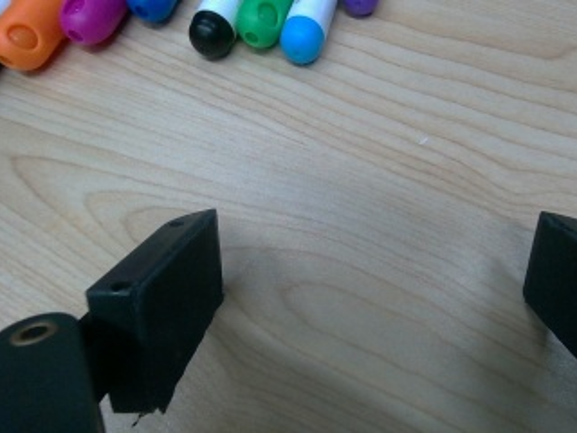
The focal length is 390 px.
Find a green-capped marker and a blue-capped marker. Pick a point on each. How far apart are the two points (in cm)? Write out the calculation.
Green-capped marker: at (256, 27), depth ≈ 13.4 cm
Blue-capped marker: at (314, 22), depth ≈ 13.2 cm
Offset across the image ≈ 2.0 cm
Depth offset = 13.4 - 13.2 = 0.2 cm
Straight-line distance = sqrt(offset across the image^2 + depth offset^2) = sqrt(2.0^2 + 0.2^2) = 2.0 cm
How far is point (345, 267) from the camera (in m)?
0.106
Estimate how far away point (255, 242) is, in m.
0.110
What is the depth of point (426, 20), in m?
0.153
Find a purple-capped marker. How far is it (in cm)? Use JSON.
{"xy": [82, 20], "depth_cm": 13.4}
